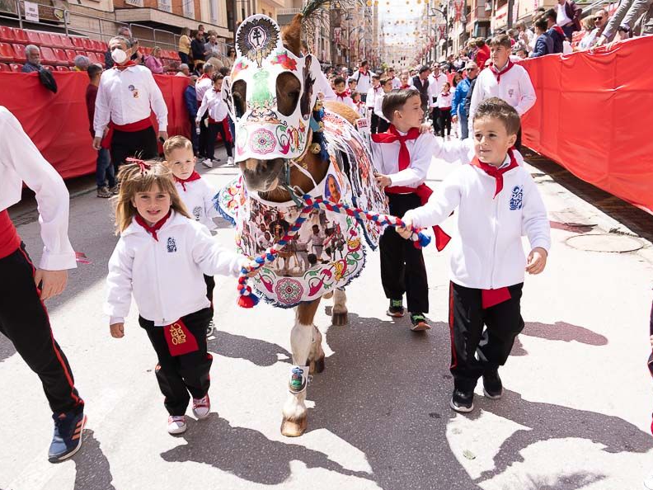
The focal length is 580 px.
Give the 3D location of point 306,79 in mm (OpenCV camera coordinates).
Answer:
(-99, -806, 2879)

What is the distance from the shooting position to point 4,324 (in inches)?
103

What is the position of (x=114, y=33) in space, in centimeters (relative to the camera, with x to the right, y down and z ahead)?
(-761, -756, 2108)

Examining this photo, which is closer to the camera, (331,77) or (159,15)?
(331,77)

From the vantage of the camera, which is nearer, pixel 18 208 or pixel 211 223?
pixel 211 223

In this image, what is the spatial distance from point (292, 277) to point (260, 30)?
3.95ft

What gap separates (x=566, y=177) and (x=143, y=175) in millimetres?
9344

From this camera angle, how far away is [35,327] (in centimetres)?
269

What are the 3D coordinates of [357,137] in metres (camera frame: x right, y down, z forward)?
(0.21, -0.74, 4.08)

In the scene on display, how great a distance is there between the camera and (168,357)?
10.0ft

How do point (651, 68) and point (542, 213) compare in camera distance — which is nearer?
point (542, 213)

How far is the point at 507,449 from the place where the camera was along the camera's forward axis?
9.57 ft

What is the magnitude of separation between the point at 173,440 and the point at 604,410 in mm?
2361

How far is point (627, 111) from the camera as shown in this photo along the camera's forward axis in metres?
6.89

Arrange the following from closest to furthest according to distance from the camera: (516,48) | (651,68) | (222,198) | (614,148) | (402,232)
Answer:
(402,232)
(222,198)
(651,68)
(614,148)
(516,48)

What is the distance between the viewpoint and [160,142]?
7.97 meters

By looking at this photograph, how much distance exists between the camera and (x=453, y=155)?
177 inches

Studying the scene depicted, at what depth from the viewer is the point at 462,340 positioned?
3163 mm

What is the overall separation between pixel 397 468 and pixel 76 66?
1111 centimetres

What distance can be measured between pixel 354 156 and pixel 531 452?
1.94m

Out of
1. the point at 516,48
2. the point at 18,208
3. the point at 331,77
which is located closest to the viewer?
the point at 18,208

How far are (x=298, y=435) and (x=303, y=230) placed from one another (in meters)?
1.09

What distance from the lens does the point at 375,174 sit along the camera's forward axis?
4171mm
